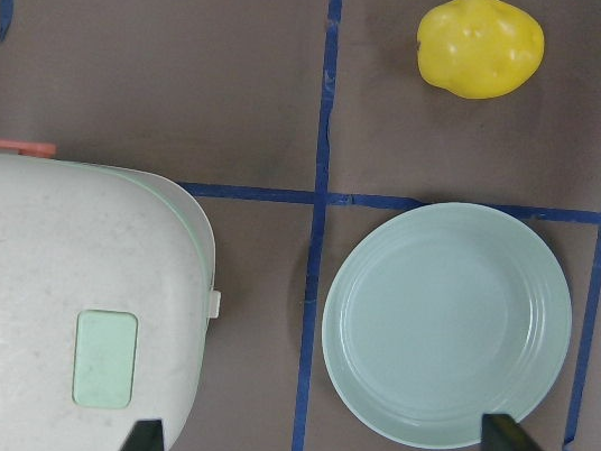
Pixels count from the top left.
Now determine: pixel (539, 132) or pixel (6, 190), which is farther from the camera?

pixel (539, 132)

Which sits in front relative to the camera, pixel (404, 406) or pixel (57, 246)?

pixel (57, 246)

The cooker at pixel (42, 307): less than 400 mm from camera?

yes

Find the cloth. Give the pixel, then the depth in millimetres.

cloth not visible

